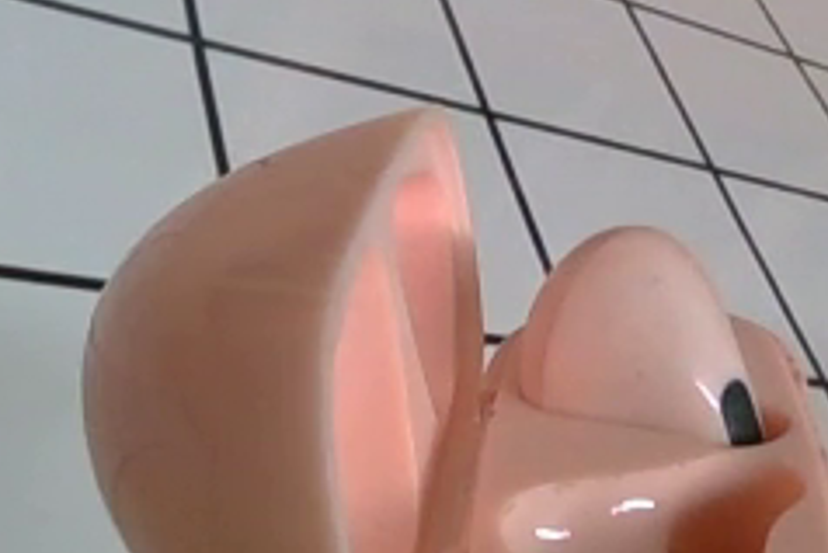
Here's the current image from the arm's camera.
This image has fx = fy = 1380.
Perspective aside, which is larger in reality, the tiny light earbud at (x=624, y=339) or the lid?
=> lid
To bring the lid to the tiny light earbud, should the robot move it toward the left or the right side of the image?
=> right
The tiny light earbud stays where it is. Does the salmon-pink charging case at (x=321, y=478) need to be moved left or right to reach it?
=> right
